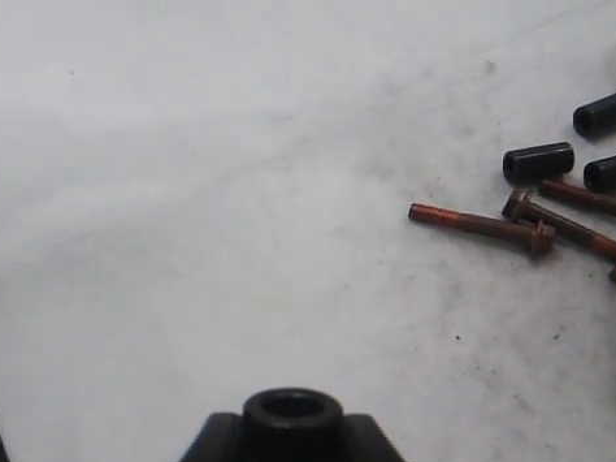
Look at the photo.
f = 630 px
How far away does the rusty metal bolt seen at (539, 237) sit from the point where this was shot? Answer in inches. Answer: About 12.9in.
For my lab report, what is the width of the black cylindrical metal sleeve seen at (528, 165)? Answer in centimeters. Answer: About 1.9cm.
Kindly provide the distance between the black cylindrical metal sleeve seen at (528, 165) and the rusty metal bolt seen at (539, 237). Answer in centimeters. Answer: That's roughly 4.8cm.
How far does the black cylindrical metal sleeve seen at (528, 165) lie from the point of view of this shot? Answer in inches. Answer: I'd say 13.9in.
